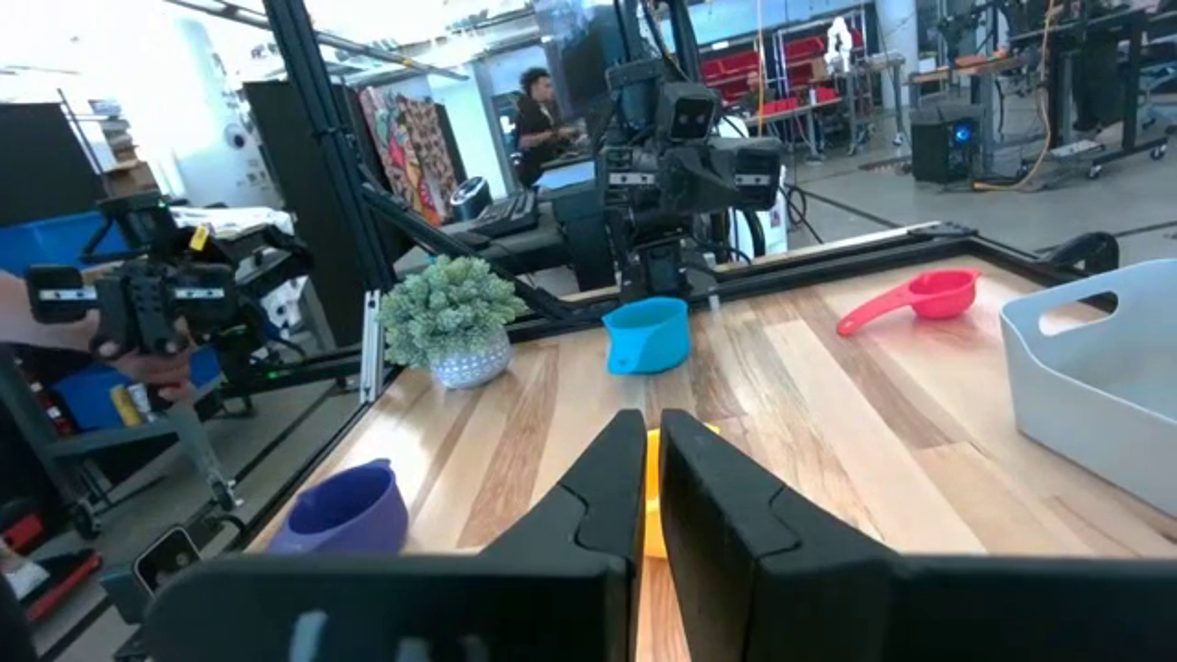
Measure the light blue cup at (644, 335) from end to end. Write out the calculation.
Physical size ≈ 7.9 cm
Endpoints: (611, 339), (688, 332)
Size in pixels = √((688 - 611)² + (339 - 332)²) = 77 px
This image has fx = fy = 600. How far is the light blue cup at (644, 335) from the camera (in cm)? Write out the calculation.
Depth = focal length · physical size / size in pixels = 600 · 7.9 / 77 = 61.6 cm
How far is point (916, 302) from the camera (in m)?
0.563
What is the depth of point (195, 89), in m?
4.848
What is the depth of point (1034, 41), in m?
3.993
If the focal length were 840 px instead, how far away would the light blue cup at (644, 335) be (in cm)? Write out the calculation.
Depth = focal length · physical size / size in pixels = 840 · 7.9 / 77 = 86.2 cm
